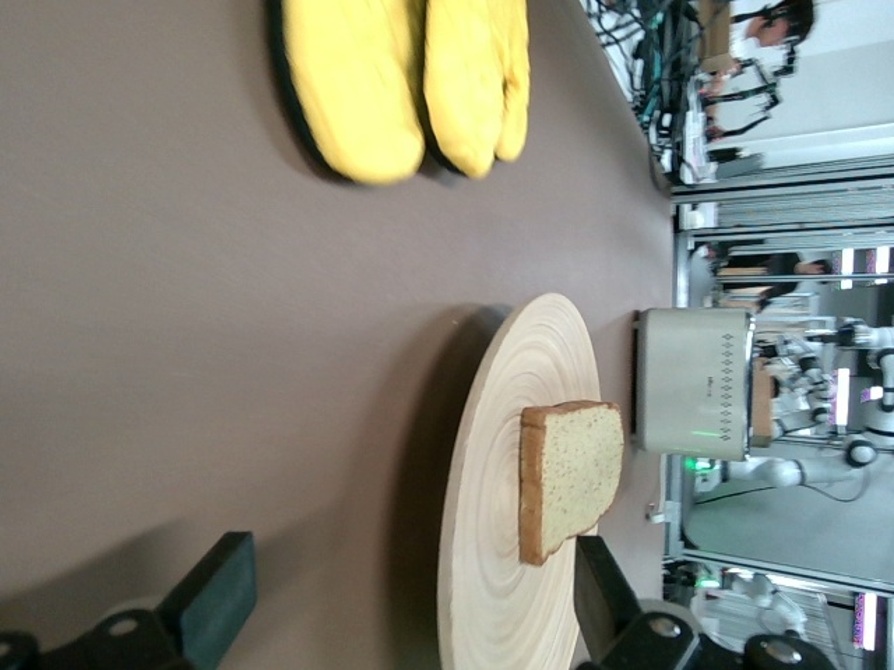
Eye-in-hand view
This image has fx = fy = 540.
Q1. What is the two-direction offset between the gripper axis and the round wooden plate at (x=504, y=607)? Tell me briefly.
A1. Shift 0.045 meters right and 0.127 meters down.

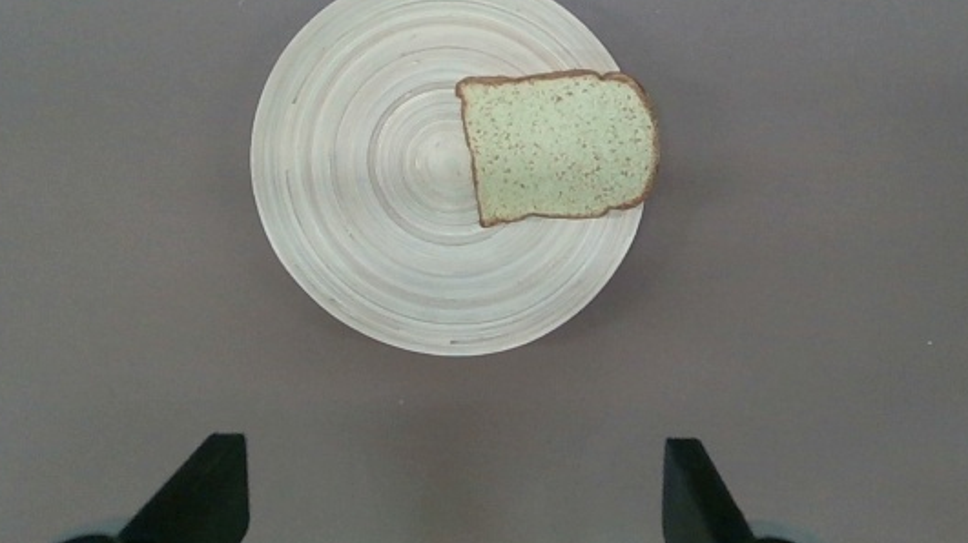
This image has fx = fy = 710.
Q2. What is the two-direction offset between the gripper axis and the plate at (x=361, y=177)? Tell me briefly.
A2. Shift 0.102 meters left and 0.033 meters up.

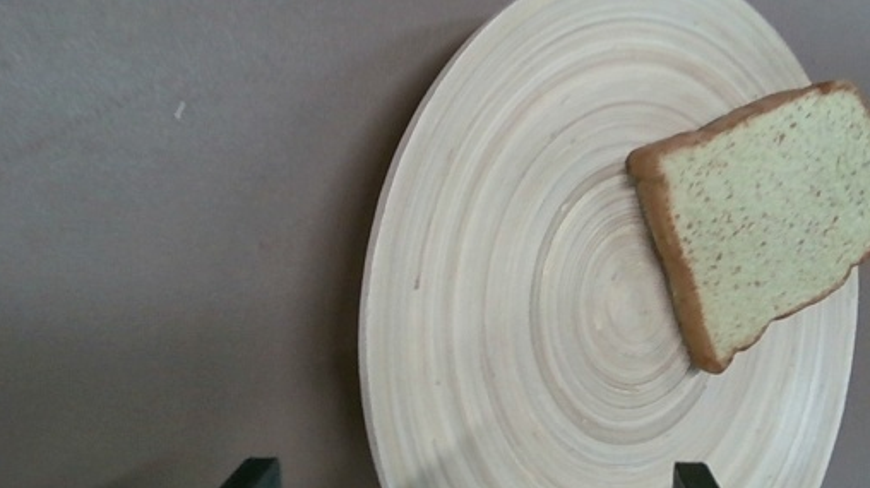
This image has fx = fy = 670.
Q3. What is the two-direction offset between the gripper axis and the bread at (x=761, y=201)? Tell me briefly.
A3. Shift 0.126 meters right and 0.060 meters up.

